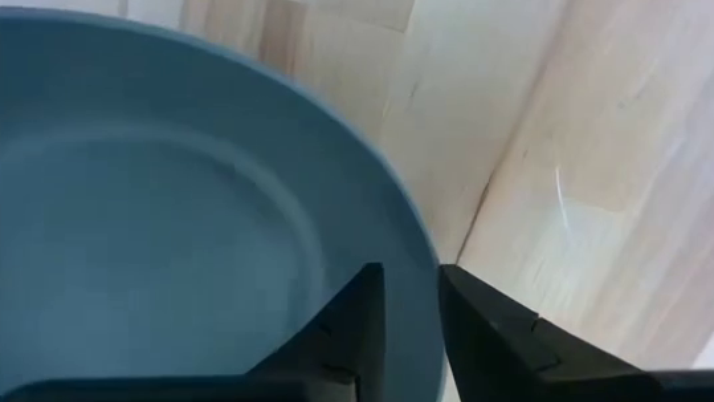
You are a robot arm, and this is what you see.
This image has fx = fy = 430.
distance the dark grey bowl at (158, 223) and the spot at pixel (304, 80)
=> 6.6 centimetres
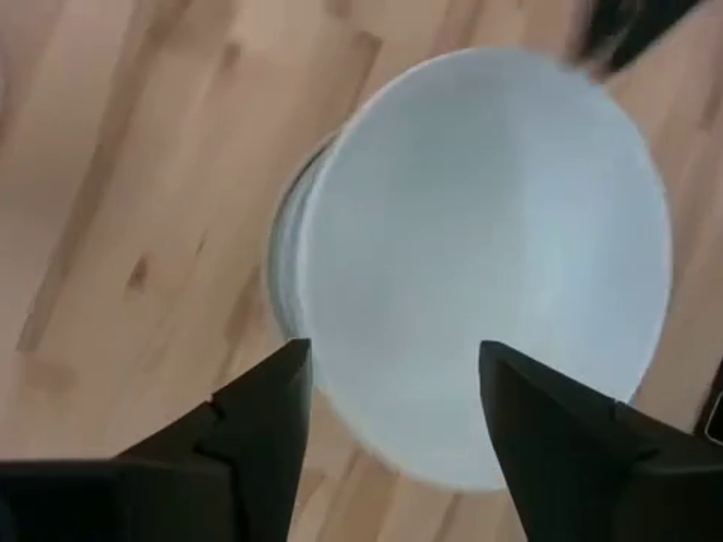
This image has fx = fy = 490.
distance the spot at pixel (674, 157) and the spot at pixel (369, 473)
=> 32.8 centimetres
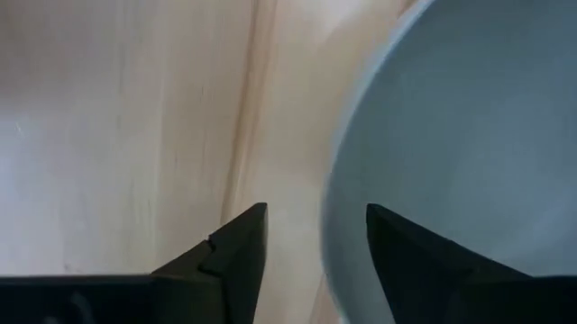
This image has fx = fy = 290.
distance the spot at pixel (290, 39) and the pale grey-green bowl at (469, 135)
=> 10.3 centimetres
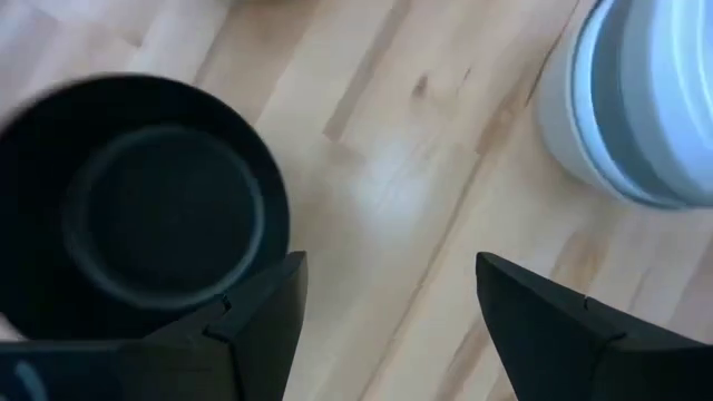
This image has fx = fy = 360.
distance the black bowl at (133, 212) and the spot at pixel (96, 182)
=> 3.0 centimetres
